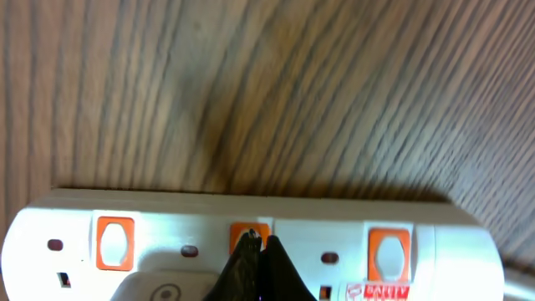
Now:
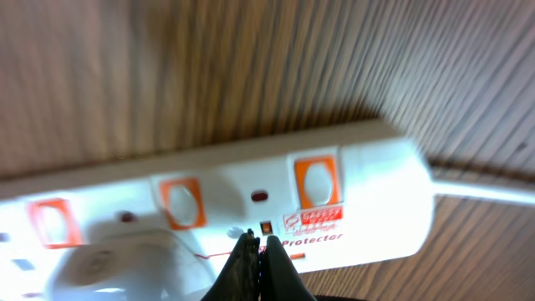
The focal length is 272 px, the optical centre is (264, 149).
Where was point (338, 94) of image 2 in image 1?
[409, 173]
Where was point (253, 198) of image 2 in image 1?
[323, 259]
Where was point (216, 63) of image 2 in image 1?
[307, 124]
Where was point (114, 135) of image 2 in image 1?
[191, 171]
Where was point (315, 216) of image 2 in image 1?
[380, 290]
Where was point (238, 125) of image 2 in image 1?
[310, 184]
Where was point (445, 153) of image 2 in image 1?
[506, 249]
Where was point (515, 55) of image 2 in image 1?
out of view
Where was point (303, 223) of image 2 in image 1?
[365, 295]
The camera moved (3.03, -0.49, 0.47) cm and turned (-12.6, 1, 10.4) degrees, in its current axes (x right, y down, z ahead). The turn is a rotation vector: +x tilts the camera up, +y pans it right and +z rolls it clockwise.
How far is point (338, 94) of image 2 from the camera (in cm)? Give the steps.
Same point in image 1: (409, 173)
Lens distortion: small
Corrected for the turn = (409, 173) rotated by (12.6, -1, -10.4) degrees = (402, 87)
Shift in x = 402 - 338 = 64 px
Pixels from centre = 402 - 264 = 138 px
Depth = (focal length · move right - pixels from centre · move ahead) / shift = (272 · 3.03 - 138 · 0.47) / 64 = (824.16 - 64.86) / 64 = 759.3 / 64 = 11.9 cm
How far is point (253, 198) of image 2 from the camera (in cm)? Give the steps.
Same point in image 1: (323, 259)
Lens distortion: small
Corrected for the turn = (323, 259) rotated by (12.6, -1, -10.4) degrees = (327, 183)
Shift in x = 327 - 253 = 74 px
Pixels from centre = 327 - 264 = 63 px
Depth = (focal length · move right - pixels from centre · move ahead) / shift = (272 · 3.03 - 63 · 0.47) / 74 = (824.16 - 29.61) / 74 = 794.55 / 74 = 10.7 cm
